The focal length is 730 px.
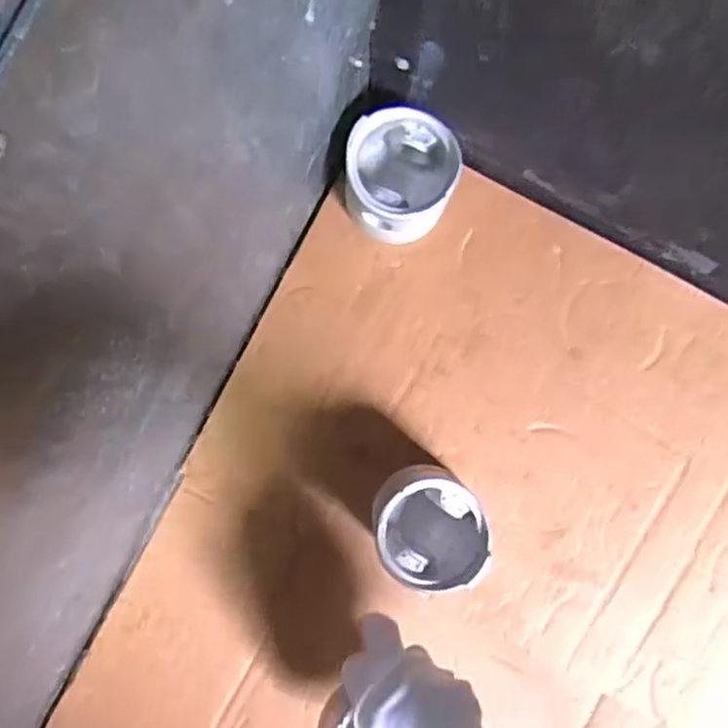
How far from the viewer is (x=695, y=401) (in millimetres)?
626

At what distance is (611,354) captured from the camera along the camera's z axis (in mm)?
625

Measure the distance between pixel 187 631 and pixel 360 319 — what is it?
30.3cm

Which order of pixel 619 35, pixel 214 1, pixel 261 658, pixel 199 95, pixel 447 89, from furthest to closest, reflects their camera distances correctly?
pixel 261 658
pixel 447 89
pixel 619 35
pixel 199 95
pixel 214 1

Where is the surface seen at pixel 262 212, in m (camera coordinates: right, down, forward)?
(-0.069, -0.102, 0.494)

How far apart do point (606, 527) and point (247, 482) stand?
307 mm

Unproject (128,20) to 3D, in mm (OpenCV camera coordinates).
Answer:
(-66, -96, 204)

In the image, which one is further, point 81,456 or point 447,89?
point 447,89

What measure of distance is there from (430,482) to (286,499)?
0.449 ft

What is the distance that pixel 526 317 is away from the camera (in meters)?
0.62

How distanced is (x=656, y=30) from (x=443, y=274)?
29.0cm

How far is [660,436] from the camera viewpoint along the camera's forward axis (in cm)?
62.4

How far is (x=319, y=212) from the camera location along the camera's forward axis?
63.2 cm

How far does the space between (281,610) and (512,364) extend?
0.29 metres

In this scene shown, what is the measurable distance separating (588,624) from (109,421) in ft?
1.41

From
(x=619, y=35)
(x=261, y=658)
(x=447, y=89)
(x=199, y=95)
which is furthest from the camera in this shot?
(x=261, y=658)

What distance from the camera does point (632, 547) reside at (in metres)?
0.62

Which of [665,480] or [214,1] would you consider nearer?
[214,1]

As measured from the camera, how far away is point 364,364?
24.30 inches

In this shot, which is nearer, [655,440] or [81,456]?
[81,456]

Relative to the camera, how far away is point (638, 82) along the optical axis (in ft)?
1.38

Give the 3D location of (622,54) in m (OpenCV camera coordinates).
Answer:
(0.140, -0.169, 0.396)

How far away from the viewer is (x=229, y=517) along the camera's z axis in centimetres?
61.9
